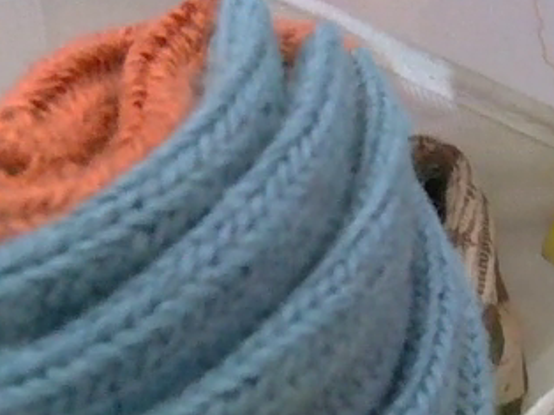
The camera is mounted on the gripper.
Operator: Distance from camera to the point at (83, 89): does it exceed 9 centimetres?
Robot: no
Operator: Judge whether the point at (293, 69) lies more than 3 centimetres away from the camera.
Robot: yes
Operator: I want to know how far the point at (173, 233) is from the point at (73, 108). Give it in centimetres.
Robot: Roughly 1.8 centimetres in a straight line.
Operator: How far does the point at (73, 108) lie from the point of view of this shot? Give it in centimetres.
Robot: Its depth is about 6.0 centimetres.
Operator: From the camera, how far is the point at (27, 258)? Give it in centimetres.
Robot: Approximately 4.8 centimetres.
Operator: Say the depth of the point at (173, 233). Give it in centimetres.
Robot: The depth is 4.9 centimetres.
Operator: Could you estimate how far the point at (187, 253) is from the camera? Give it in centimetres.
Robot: 4.8 centimetres.
